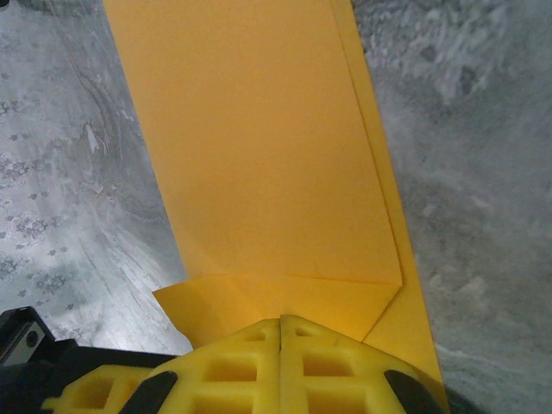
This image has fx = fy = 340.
The paper seen at (260, 147) lies at roughly 81 mm from the camera.
The surface at (266, 161) lies at roughly 81 mm from the camera.
From the surface at (266, 161) to the paper seen at (260, 147) it is 4 mm.
The distance from the camera to the surface at (34, 373) is 105 mm.
The estimated depth of the surface at (185, 325) from the camera is 129 mm.
As the crow flies, the surface at (185, 325) to the surface at (385, 202) is 100 mm.
The camera is separated from the surface at (171, 15) by 96 mm.
